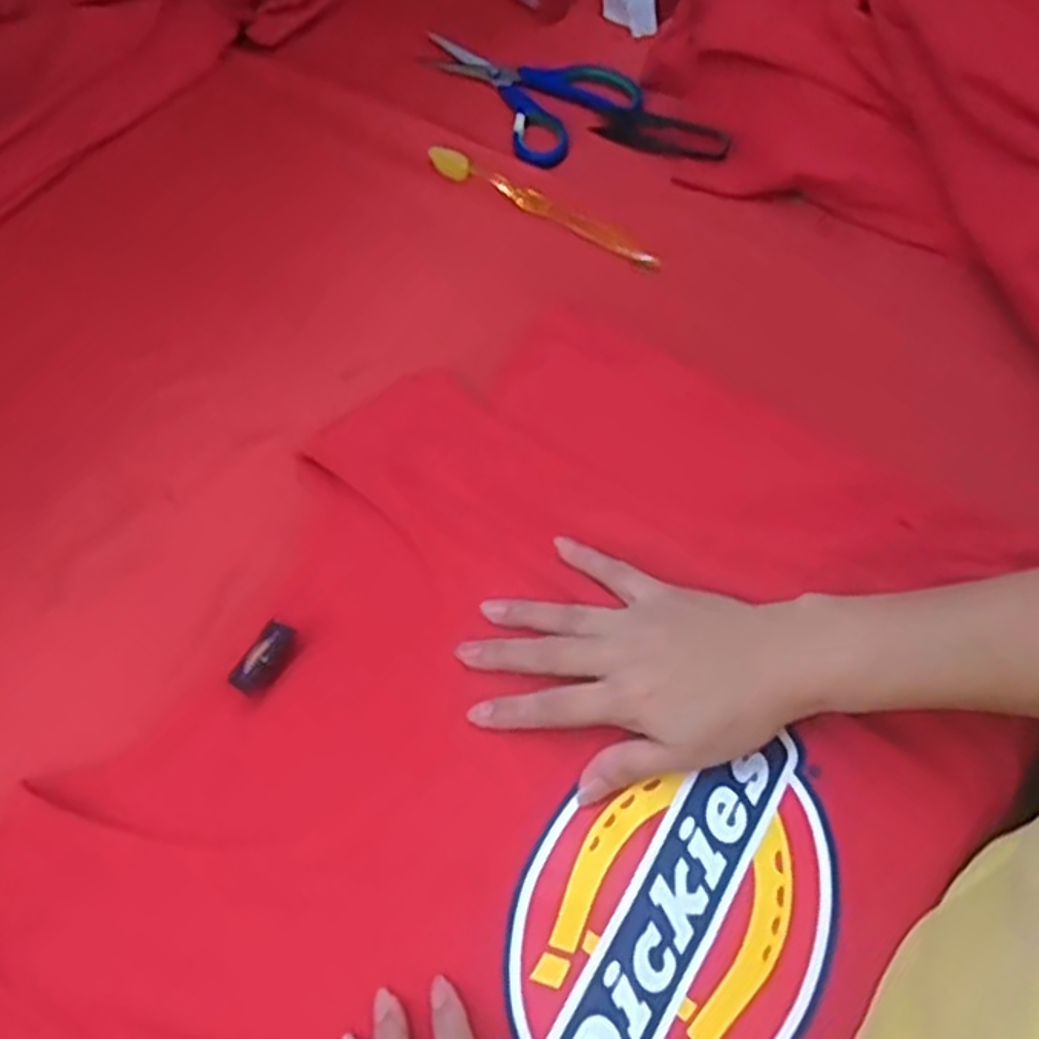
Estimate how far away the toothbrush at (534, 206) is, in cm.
60.9
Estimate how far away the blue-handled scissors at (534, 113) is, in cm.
66.3
